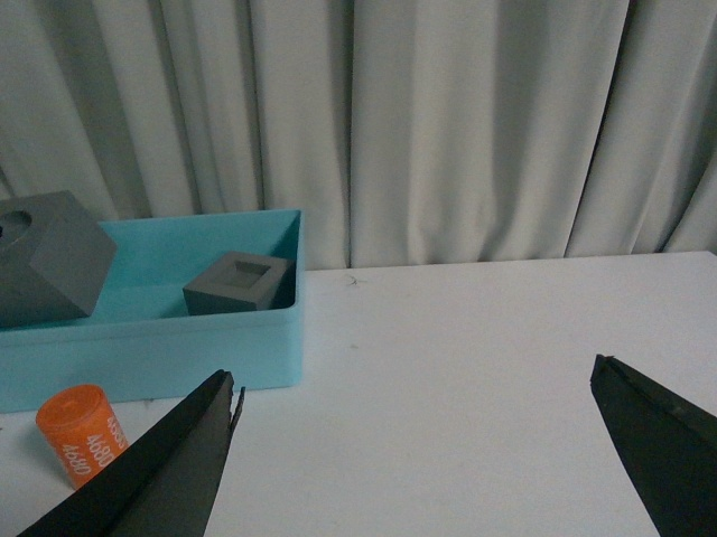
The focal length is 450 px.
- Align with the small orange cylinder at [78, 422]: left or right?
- Left.
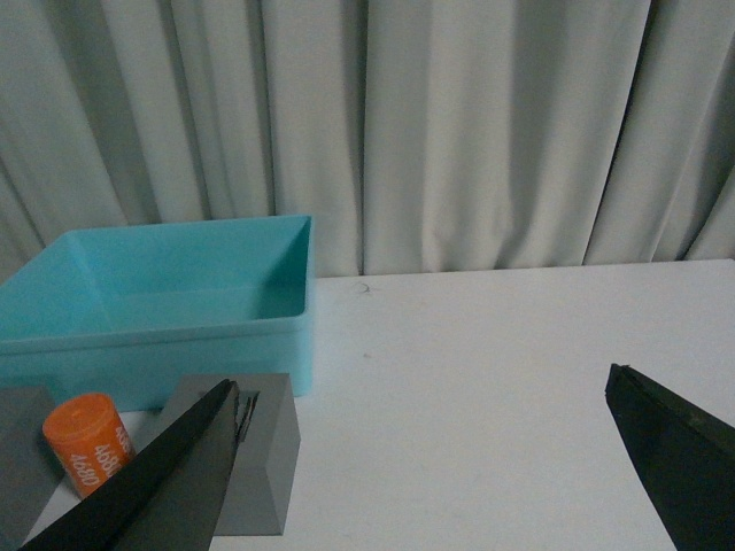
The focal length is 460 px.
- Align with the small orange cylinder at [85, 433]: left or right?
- Left.
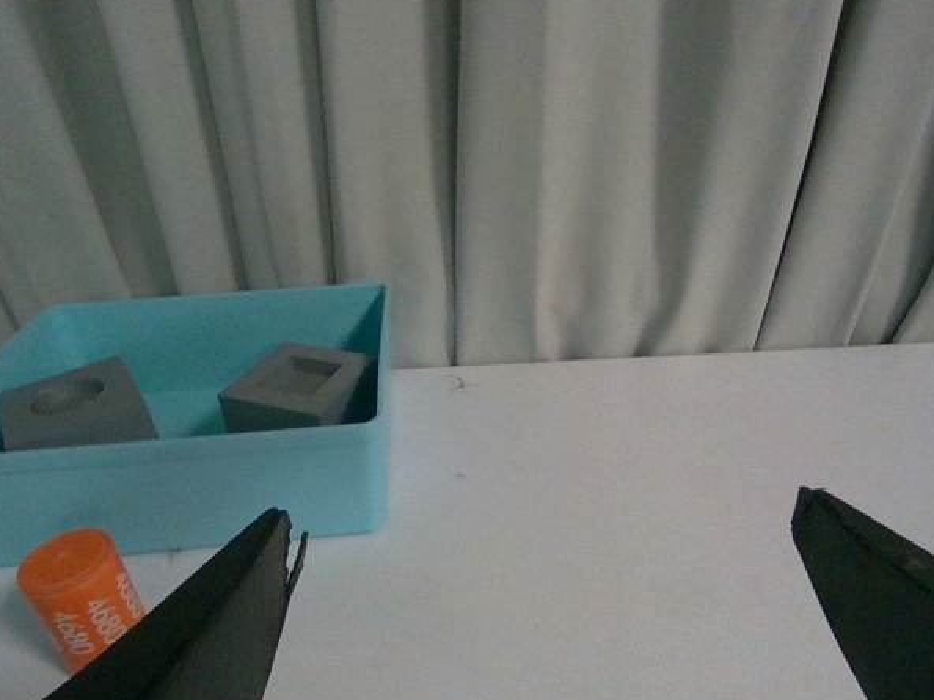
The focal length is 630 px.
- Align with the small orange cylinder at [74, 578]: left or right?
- Left.
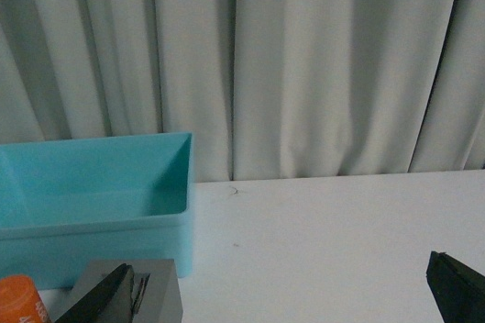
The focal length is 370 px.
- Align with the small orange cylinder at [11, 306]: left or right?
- Left.
